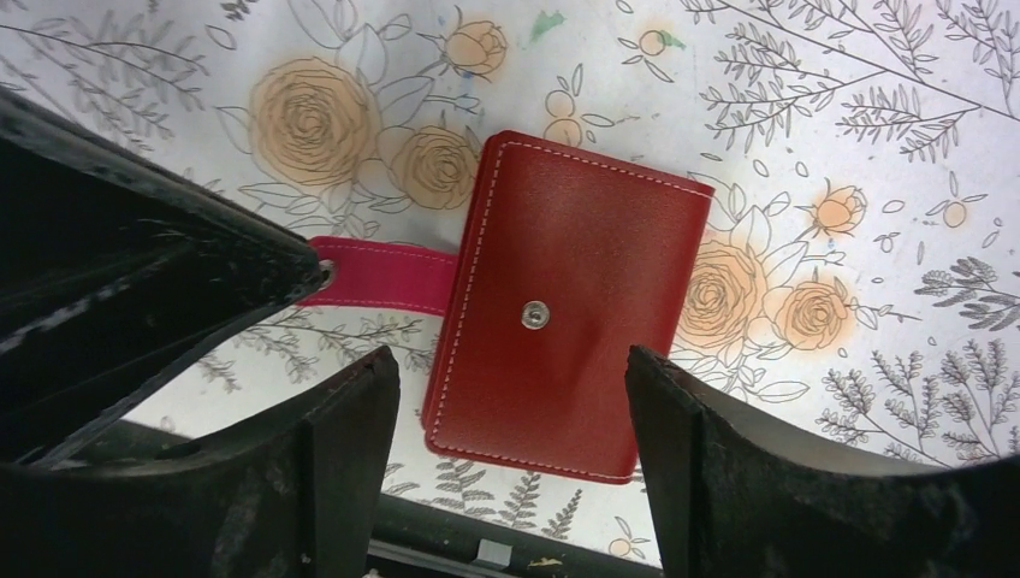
**Question:** longest dimension the red cover at x=586, y=223
Answer in m.
**Answer:** around 0.103 m

**Question:** Planning a pinch grasp on the red cover at x=586, y=223: how wide is it? Answer in m.
**Answer:** around 0.073 m

**Question:** What's the 3D distance the red cover at x=586, y=223 to the metal snap at x=537, y=310? Answer in m.
**Answer:** around 0.031 m

